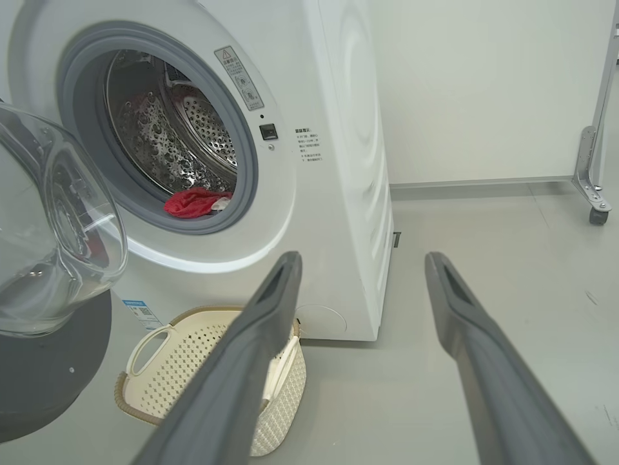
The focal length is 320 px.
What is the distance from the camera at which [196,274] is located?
638mm

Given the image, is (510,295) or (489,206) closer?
(510,295)

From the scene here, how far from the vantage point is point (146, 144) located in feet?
2.228

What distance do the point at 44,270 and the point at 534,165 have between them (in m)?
1.134

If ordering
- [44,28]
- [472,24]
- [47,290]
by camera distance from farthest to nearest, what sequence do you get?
[472,24] → [44,28] → [47,290]

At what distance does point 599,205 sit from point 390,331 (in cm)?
69.5

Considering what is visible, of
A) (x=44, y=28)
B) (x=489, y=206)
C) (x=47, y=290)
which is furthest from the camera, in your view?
(x=489, y=206)

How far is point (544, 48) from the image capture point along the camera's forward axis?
29.30 inches

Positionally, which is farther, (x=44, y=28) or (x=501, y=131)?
(x=501, y=131)

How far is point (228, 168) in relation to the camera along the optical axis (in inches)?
28.75

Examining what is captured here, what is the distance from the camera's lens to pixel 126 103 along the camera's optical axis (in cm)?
63.6

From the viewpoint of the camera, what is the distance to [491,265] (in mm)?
773

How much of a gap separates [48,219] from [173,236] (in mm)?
259

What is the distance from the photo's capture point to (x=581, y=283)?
0.648 m

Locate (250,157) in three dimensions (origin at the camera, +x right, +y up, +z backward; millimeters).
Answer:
(-82, 106, -484)

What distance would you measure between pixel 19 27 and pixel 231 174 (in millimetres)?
367

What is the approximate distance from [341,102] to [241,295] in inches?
15.65

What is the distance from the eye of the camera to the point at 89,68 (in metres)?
0.508

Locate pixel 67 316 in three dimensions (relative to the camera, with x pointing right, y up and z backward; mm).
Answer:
(-286, -101, -404)

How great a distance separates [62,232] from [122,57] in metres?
0.351

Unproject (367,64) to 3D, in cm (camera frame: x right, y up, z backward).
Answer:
(11.3, 32.5, -63.5)

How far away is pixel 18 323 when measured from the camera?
0.345 metres
